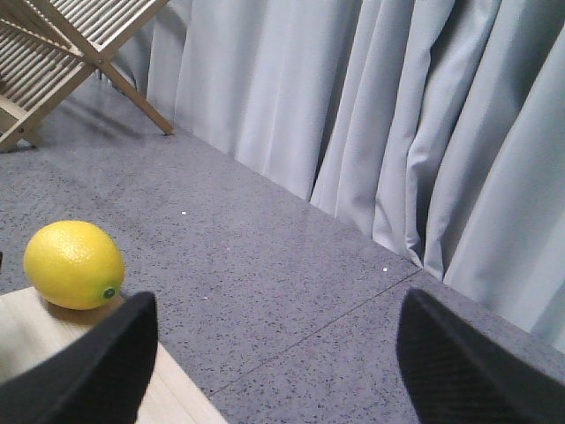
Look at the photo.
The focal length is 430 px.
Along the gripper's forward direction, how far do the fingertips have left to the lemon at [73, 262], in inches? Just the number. 7.4
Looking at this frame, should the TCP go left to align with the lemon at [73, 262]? Yes.
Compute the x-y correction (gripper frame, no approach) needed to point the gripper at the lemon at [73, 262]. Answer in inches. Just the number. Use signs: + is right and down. -6.1, 3.3
